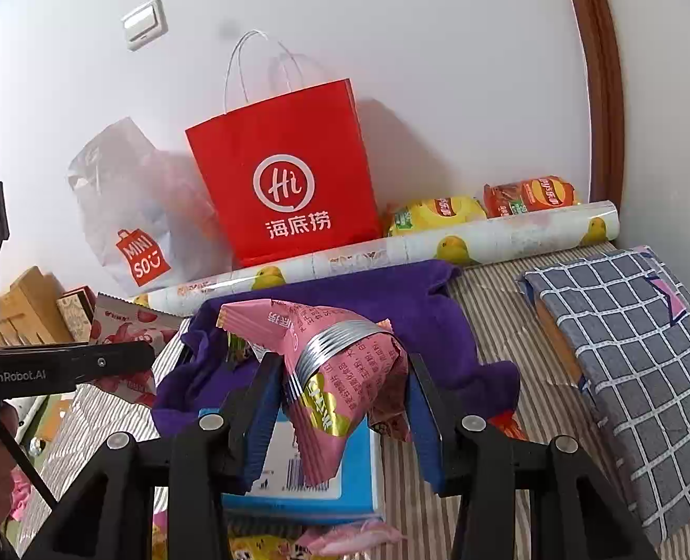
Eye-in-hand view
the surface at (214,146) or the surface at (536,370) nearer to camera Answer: surface at (536,370)
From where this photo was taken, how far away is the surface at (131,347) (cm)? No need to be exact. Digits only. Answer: 16
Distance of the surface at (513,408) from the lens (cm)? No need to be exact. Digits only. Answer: 24
